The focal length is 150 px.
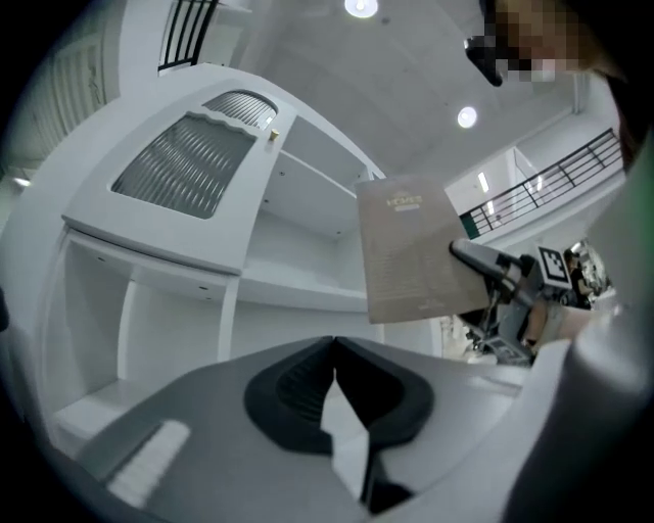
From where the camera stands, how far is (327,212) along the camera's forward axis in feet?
1.831

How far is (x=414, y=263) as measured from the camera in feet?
0.684

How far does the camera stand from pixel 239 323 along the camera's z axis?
37.1 centimetres

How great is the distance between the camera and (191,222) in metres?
0.164

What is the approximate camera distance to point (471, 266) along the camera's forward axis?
0.173 metres

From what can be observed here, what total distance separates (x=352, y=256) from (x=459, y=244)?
44.9 centimetres

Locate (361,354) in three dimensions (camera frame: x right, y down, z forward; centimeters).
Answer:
(1.8, 5.4, 8.0)

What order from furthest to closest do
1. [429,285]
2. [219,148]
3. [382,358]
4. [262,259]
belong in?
[262,259] → [219,148] → [429,285] → [382,358]

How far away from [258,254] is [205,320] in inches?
9.65

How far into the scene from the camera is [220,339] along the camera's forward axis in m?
0.157

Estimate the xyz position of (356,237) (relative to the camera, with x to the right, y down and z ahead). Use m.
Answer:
(0.110, -0.098, 0.631)

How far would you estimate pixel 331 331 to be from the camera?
55.4 centimetres

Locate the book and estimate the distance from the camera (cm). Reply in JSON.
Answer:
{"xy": [408, 256], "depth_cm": 21.5}

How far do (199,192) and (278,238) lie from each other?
1.163 ft

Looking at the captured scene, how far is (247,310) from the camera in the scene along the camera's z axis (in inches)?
15.65

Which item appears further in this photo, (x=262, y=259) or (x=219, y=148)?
(x=262, y=259)

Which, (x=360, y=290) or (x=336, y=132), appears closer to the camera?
(x=360, y=290)

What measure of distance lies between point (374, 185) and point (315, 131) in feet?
1.565
